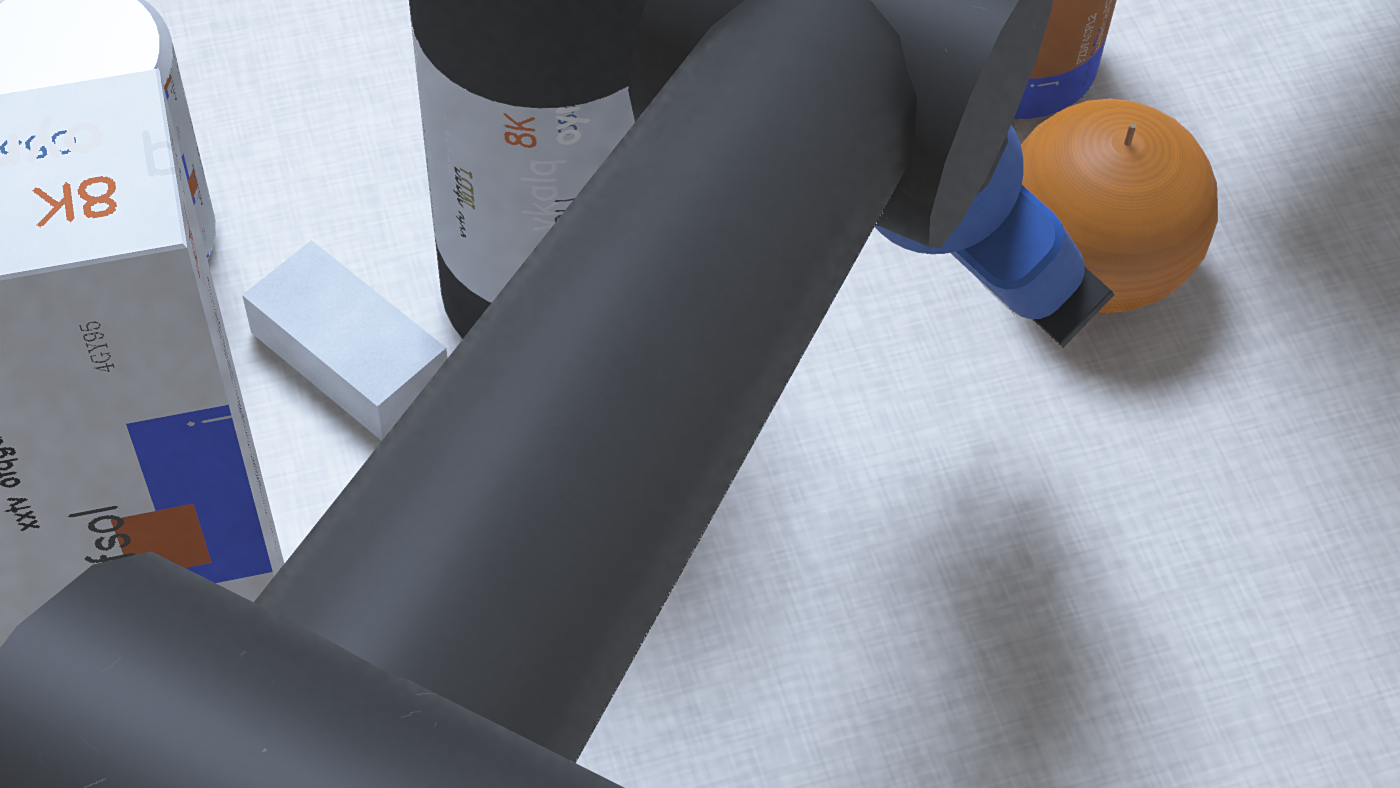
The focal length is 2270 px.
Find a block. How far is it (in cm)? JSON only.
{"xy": [343, 337], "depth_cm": 82.8}
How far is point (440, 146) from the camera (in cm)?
76.5
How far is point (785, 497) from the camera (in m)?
0.826
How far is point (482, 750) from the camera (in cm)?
32.0
